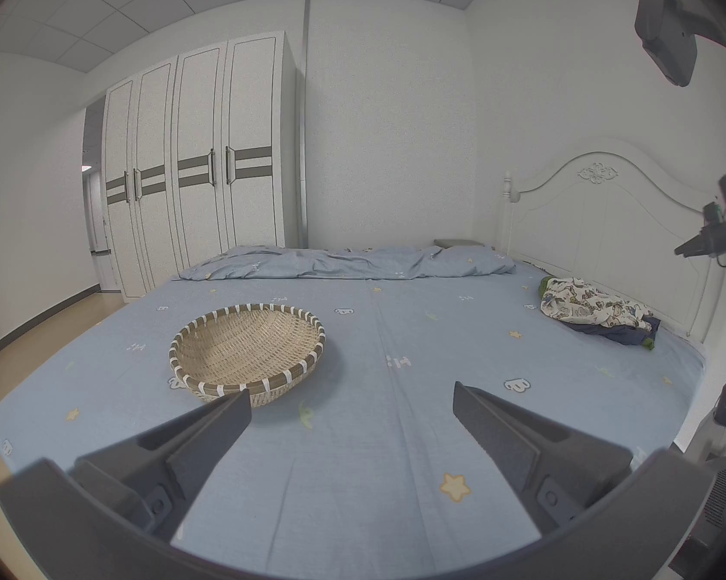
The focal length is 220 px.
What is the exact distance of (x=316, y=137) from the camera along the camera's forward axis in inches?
62.23

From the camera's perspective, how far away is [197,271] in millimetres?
908

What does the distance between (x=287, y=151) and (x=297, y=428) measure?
1.62 m

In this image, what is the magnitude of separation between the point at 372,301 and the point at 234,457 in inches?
21.26

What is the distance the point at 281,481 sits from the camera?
0.660 ft

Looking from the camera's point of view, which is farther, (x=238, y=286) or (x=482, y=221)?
(x=482, y=221)

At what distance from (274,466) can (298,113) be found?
2104mm

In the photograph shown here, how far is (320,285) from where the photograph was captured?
0.82 metres

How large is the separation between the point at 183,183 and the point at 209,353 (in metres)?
1.42

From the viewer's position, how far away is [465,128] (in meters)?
1.65

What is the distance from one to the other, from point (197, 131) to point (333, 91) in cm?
112.2

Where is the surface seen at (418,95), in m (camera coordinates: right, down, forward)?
(0.502, -1.678, 1.516)

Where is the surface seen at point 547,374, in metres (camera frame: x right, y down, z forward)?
(0.365, 0.169, 0.355)

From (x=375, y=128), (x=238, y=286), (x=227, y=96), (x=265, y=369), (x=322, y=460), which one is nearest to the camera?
(x=322, y=460)

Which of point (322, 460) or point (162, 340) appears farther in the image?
point (162, 340)

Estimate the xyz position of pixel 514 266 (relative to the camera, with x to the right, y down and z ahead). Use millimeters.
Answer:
(760, -110, 1001)

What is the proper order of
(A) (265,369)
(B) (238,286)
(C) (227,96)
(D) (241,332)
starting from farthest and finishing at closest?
(C) (227,96) > (B) (238,286) > (D) (241,332) > (A) (265,369)

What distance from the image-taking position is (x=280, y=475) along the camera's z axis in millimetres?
209

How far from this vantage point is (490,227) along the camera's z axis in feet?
5.63

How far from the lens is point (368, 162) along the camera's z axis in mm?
1707

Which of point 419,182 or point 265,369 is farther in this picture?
point 419,182

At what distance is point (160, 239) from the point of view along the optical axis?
48.38 inches

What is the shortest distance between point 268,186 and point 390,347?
4.085ft
